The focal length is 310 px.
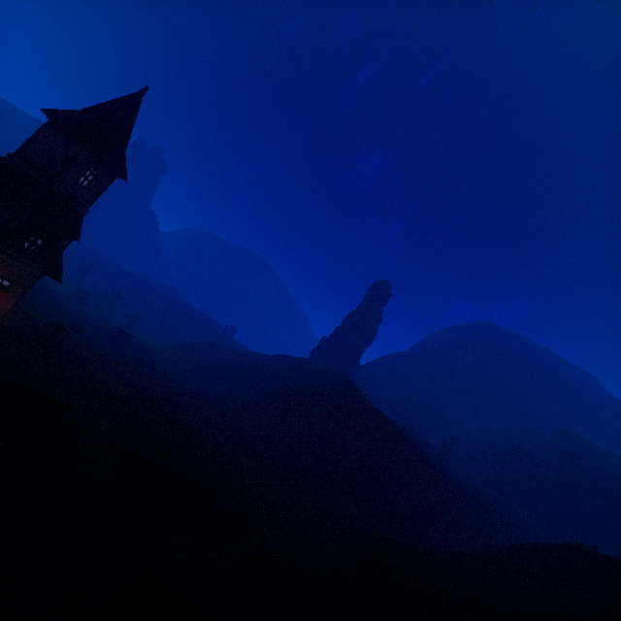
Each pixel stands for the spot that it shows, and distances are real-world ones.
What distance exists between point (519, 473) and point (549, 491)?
172 inches

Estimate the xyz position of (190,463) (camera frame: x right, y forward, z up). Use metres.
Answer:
(-7.30, 18.92, -9.31)

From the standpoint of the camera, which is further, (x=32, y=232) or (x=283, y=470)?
(x=283, y=470)

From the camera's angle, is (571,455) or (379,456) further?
(571,455)

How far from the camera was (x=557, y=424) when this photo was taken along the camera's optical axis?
251ft

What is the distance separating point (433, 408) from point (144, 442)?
234 feet

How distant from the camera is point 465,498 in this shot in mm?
36531

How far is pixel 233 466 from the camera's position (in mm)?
22906

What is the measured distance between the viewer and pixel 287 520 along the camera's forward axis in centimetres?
1906

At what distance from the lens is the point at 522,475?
4781 cm

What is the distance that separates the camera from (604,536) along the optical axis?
123 feet

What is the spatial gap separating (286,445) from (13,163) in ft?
103

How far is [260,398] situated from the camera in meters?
42.6

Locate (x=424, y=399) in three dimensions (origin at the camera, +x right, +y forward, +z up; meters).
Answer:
(28.69, 78.12, -22.34)

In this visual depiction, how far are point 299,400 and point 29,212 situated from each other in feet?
106

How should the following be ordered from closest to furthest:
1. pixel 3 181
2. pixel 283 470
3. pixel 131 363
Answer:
pixel 3 181 < pixel 283 470 < pixel 131 363

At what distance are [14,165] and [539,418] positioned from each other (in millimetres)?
101555

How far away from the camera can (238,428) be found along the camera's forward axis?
3491 centimetres

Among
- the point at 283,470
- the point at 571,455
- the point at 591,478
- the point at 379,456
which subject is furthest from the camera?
the point at 571,455

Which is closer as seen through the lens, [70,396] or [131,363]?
[70,396]

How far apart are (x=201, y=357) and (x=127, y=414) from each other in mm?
41387

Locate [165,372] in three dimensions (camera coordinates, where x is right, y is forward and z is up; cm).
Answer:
(-2075, 4441, -881)

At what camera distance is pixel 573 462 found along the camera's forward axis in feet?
161
